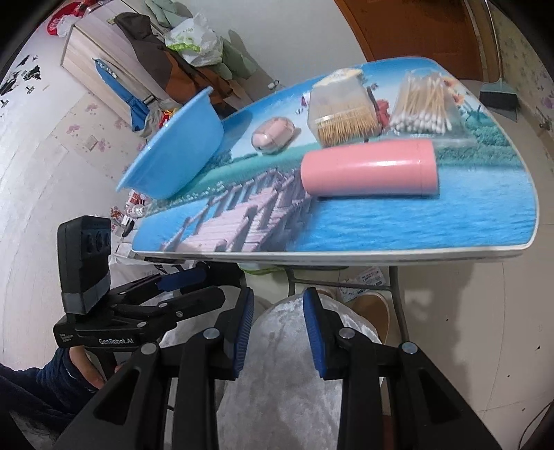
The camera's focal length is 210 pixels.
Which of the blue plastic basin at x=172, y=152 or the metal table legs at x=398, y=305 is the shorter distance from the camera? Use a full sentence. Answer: Out of the blue plastic basin at x=172, y=152 and the metal table legs at x=398, y=305, closest to the camera is the blue plastic basin.
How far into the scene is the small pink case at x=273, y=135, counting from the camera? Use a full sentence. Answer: The camera sees the small pink case at x=273, y=135 at a depth of 20.0 cm.
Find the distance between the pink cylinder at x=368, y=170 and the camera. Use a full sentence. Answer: The picture puts the pink cylinder at x=368, y=170 at a depth of 10.9 cm.
